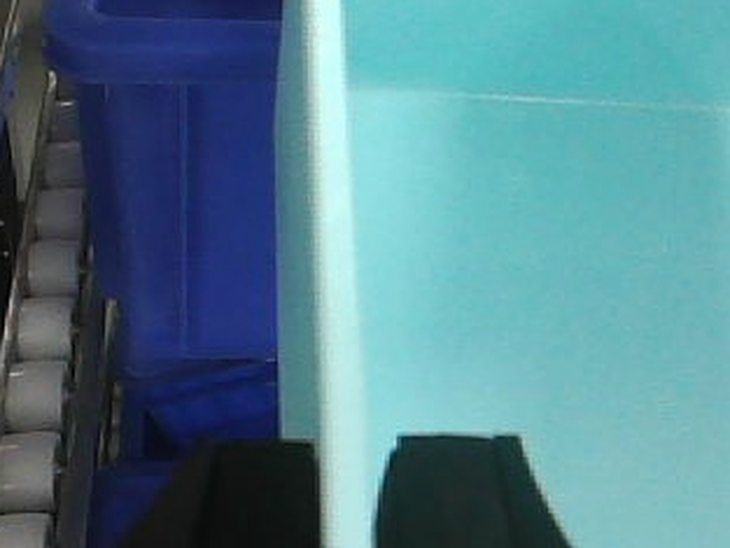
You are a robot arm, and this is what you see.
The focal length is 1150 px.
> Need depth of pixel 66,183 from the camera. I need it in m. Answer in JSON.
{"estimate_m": 0.585}
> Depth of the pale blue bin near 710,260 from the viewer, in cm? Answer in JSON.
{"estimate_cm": 23.6}
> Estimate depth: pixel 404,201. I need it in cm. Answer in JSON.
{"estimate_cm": 23.8}
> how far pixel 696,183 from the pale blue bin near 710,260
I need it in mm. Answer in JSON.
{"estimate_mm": 18}
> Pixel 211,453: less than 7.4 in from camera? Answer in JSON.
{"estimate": true}
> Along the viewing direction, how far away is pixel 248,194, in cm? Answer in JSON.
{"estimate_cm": 42.0}
